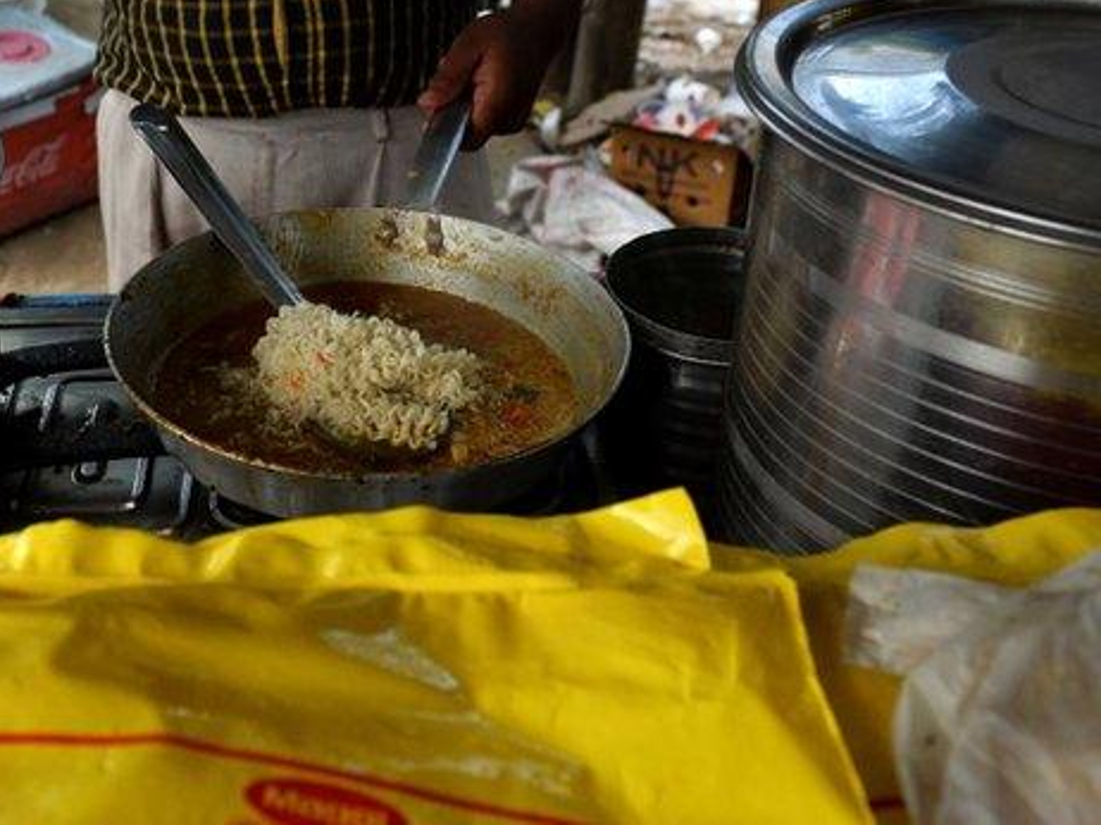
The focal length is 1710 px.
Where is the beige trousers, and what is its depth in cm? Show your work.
Position in the image: (265, 172)
Endpoints: (103, 187), (480, 153)
Apparent size = sqrt((480 - 103)^2 + (187 - 153)^2) = 379 px
True size: about 30.0 cm
Distance = focal length * true size / apparent size = 1710 * 30.0 / 379 = 135.4 cm
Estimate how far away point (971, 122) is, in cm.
79.6
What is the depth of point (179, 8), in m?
1.242
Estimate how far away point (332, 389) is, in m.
0.949
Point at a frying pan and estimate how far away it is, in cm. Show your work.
Position in the image: (387, 261)
Endpoints: (106, 351), (625, 337)
Apparent size = sqrt((625 - 106)^2 + (351 - 337)^2) = 519 px
True size: about 31.5 cm
Distance = focal length * true size / apparent size = 1710 * 31.5 / 519 = 103.8 cm
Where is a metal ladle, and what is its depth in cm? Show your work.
Position in the image: (256, 246)
Endpoints: (132, 127), (418, 451)
Apparent size = sqrt((418 - 132)^2 + (451 - 127)^2) = 432 px
True size: about 26.5 cm
Distance = focal length * true size / apparent size = 1710 * 26.5 / 432 = 104.9 cm
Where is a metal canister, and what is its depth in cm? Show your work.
Position in the image: (675, 356)
Endpoints: (661, 487), (687, 230)
Apparent size = sqrt((687 - 661)^2 + (487 - 230)^2) = 258 px
True size: about 14.9 cm
Distance = focal length * true size / apparent size = 1710 * 14.9 / 258 = 98.8 cm
